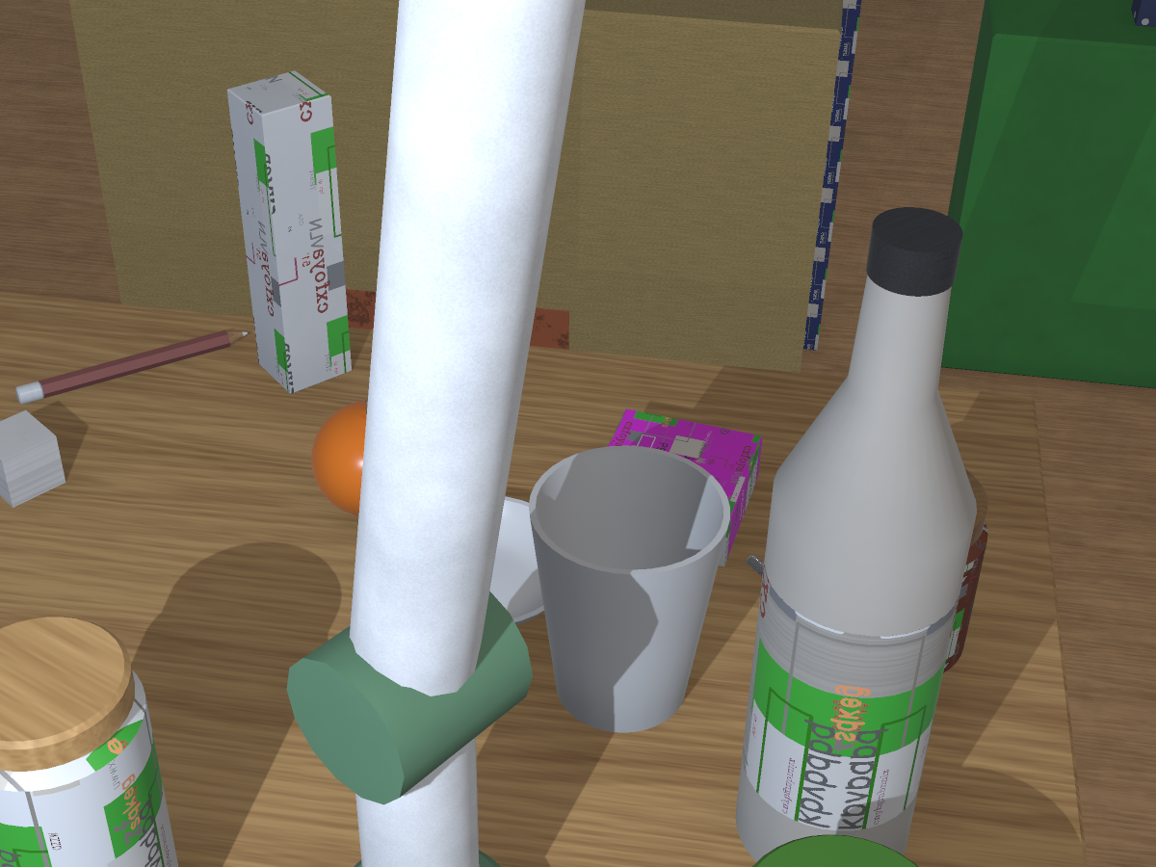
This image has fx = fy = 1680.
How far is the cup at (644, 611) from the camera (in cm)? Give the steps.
Actual size ≈ 13.0 cm
Endpoints: (619, 446), (662, 721)
Size in the image = sqrt((662 - 619)^2 + (721 - 446)^2) = 278 px
Distance = focal length * actual size / size in the image = 1680 * 13.0 / 278 = 78.6 cm
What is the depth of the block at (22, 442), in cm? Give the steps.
Actual size ≈ 4.6 cm
Endpoints: (17, 414), (34, 496)
Size in the image = sqrt((34 - 17)^2 + (496 - 414)^2) = 84 px
Distance = focal length * actual size / size in the image = 1680 * 4.6 / 84 = 92.0 cm
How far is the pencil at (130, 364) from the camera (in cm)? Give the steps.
Actual size ≈ 14.1 cm
Endpoints: (16, 396), (247, 333)
Size in the image = sqrt((247 - 16)^2 + (396 - 333)^2) = 239 px
Distance = focal length * actual size / size in the image = 1680 * 14.1 / 239 = 99.1 cm
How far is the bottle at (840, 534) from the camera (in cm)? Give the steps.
Actual size ≈ 7.3 cm
Endpoints: (769, 526), (968, 550)
Size in the image = sqrt((968 - 769)^2 + (550 - 526)^2) = 200 px
Distance = focal length * actual size / size in the image = 1680 * 7.3 / 200 = 61.3 cm
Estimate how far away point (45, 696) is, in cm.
59.1
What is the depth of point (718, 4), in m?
1.88
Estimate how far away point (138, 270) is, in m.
2.16
